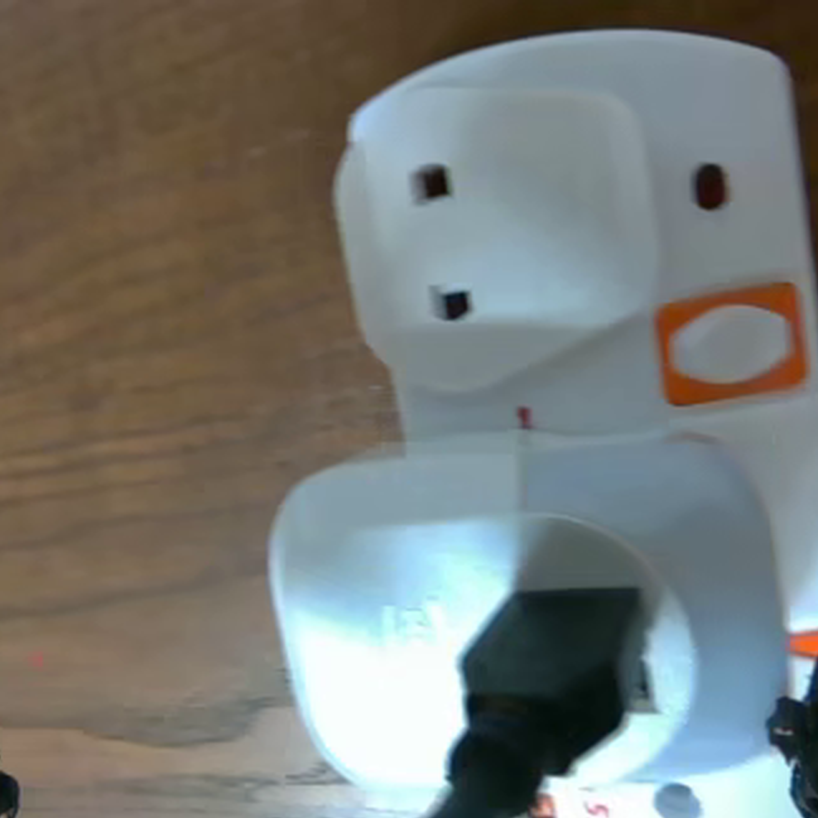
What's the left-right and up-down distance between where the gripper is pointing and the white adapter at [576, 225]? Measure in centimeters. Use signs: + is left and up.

(-3.2, 5.1)

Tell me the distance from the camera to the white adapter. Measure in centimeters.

12.0

